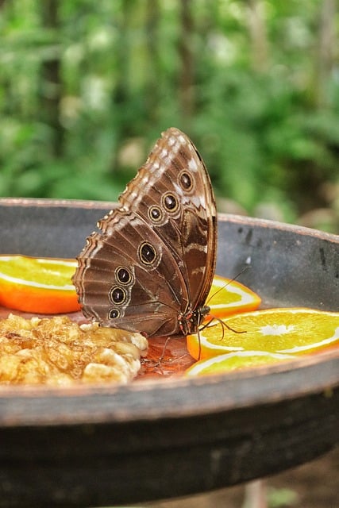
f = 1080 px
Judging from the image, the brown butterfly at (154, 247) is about 8.3 centimeters long.
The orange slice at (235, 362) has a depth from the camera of 39.1 centimeters.
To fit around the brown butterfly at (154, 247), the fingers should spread 5.2 centimeters.
